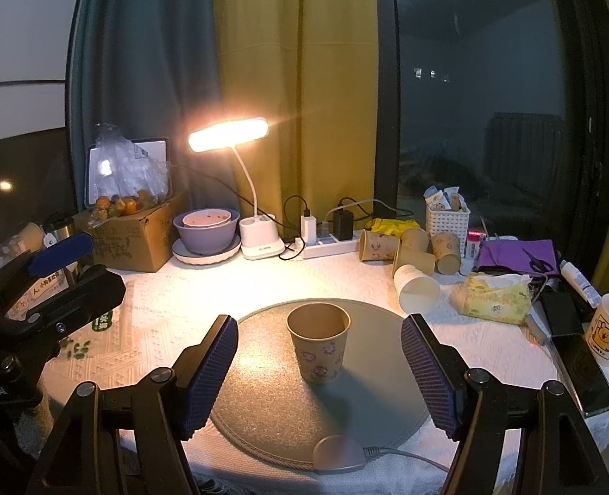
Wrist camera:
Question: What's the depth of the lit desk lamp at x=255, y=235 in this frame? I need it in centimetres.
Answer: Roughly 69.7 cm

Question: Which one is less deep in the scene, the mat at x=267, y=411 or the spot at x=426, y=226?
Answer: The mat at x=267, y=411

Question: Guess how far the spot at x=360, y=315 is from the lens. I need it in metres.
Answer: Roughly 0.458 m

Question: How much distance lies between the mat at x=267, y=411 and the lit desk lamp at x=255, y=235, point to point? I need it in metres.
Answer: Roughly 0.470 m

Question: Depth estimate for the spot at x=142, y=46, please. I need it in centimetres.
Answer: Roughly 53.2 cm

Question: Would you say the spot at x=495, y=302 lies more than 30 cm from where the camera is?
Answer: Yes

